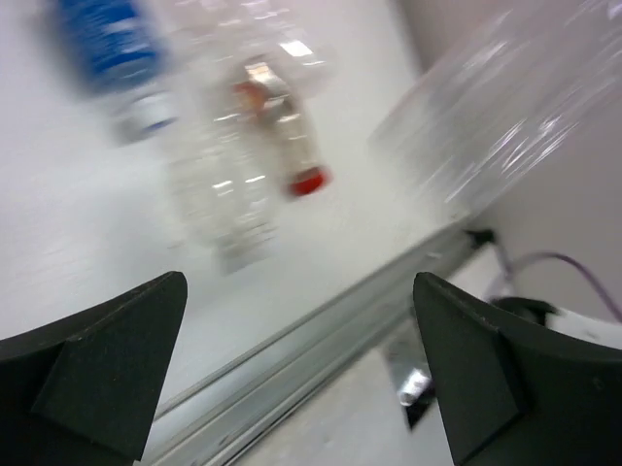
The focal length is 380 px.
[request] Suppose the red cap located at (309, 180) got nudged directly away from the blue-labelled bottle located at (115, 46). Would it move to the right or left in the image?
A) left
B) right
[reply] B
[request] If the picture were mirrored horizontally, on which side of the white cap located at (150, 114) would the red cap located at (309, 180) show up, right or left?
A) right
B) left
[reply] B
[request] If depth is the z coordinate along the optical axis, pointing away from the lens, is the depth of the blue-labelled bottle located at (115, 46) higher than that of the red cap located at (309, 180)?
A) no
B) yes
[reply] A
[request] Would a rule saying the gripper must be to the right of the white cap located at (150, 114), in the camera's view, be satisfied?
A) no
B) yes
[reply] B
